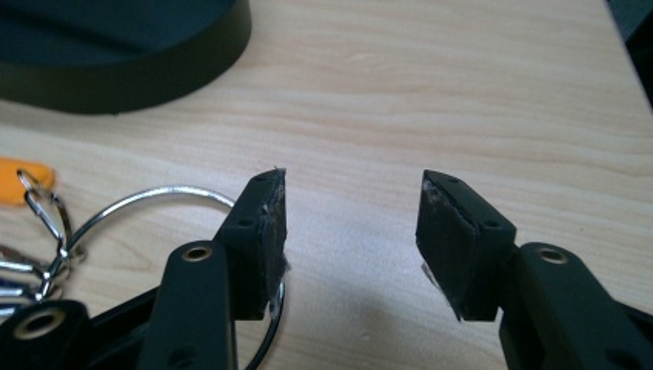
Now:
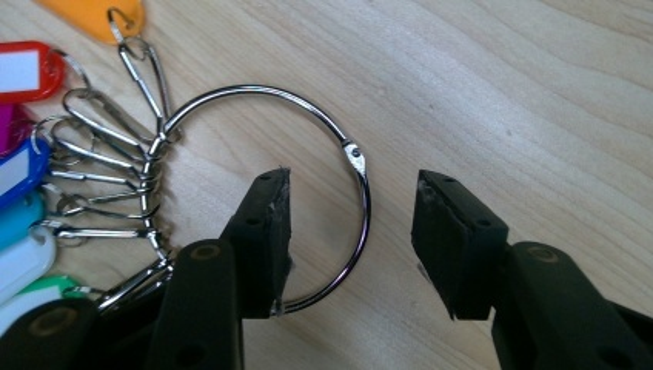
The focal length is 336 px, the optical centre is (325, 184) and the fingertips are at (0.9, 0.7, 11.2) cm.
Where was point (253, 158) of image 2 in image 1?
[161, 251]
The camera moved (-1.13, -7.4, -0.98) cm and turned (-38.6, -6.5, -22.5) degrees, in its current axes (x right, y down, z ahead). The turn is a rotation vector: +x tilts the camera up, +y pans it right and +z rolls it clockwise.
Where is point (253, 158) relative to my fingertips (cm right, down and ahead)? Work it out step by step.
Same point in image 1: (161, 251)
Lens distortion: small
Corrected for the turn = (161, 251) rotated by (38.6, 6.5, 22.5) degrees = (218, -55)
Parallax in y = -55 - 158 = -213 px
Pixels from centre = -55 - 184 = -239 px
Depth = (focal length * move down - pixels from centre * move ahead) / parallax = (336 * (-7.4) - (-239) * (-0.98)) / (-213) = (-2486.4 - 234.22) / (-213) = -2720.62 / (-213) = 12.8 cm
Right of the camera = (x - centre x) * depth / focal length = (253 - 325) * 12.8 / 336 = -2.7 cm
Down from the camera = (y - centre y) * depth / focal length = (158 - 184) * 12.8 / 336 = -1.0 cm
From the fingertips = (right, down, depth) - fingertips = (-2.7, -1.0, 12.8) - (0.9, 0.7, 11.2) = (-3.6, -1.7, 1.6) cm
Between the fingers? no
